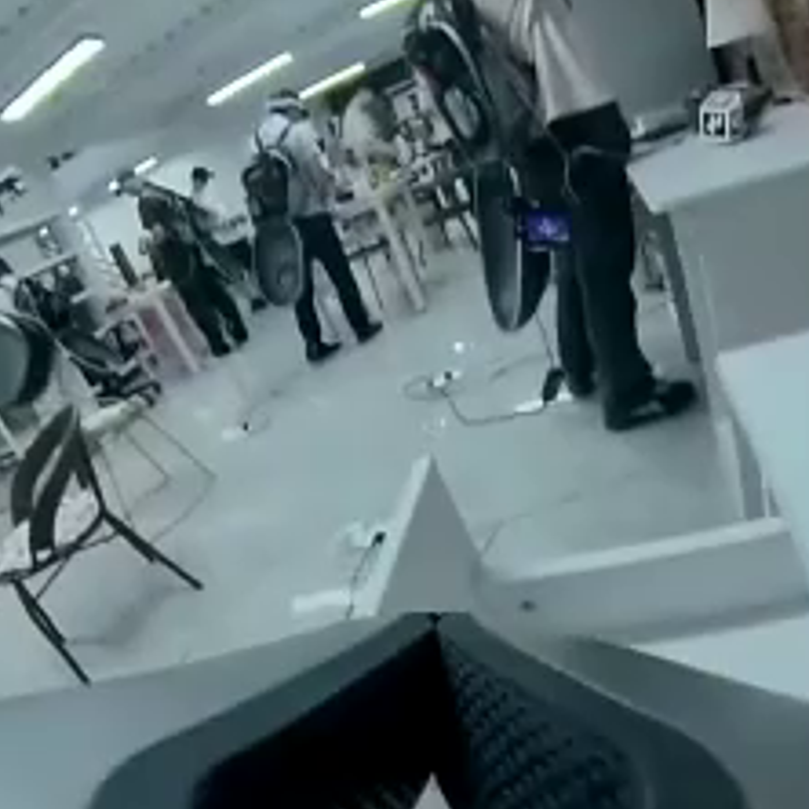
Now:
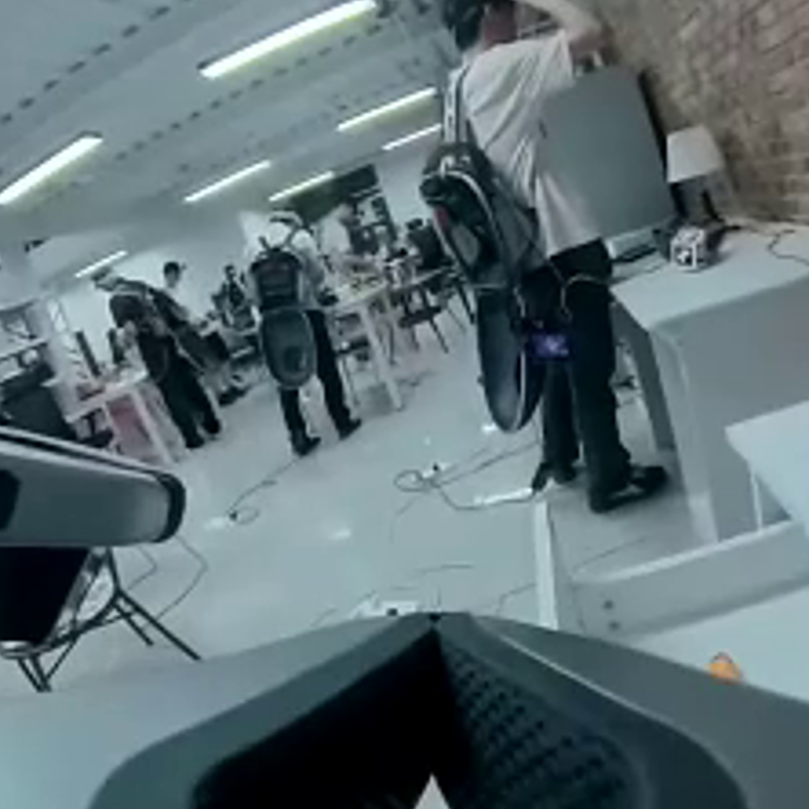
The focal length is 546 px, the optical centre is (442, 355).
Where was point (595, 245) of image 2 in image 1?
[607, 112]
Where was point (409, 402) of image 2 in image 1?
[432, 305]
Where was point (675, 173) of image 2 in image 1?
[715, 34]
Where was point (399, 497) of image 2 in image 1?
[407, 408]
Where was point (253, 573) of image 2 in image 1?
[261, 489]
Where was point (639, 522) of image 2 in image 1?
[661, 445]
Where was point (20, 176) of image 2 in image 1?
[26, 88]
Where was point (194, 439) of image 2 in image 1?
[221, 347]
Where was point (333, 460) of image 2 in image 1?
[348, 368]
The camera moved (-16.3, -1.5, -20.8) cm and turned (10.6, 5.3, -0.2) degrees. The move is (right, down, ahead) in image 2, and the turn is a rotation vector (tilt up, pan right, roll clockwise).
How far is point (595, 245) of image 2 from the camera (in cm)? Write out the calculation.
Match in image 1: (607, 112)
Lens distortion: too large to triangulate
Estimated depth ≈ 146.6 cm
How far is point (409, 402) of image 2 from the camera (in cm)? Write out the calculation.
Match in image 1: (432, 305)
Lens distortion: small
Corrected for the turn = (432, 305) rotated by (-10.6, -5.3, 0.2) degrees = (381, 406)
Parallax in x = 381 − 409 = -28 px
Pixels from centre = 381 − 442 = -61 px
Depth = (focal length × move right − pixels from centre × move ahead) ÷ parallax = (546 × (-16.3) − (-61) × (-20.8)) ÷ (-28) = (-8899.8 − 1268.8) ÷ (-28) = -10168.6 ÷ (-28) = 363.2 cm
